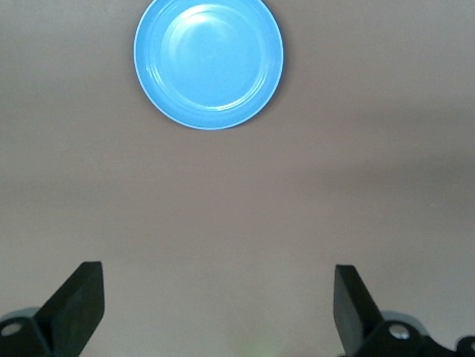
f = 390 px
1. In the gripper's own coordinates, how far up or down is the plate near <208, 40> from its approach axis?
0.136 metres up
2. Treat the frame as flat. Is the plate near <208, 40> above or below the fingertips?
above
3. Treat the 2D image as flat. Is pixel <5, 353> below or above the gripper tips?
below
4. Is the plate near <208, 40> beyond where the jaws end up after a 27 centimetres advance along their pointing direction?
yes
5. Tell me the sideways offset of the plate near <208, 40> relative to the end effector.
0.039 metres left
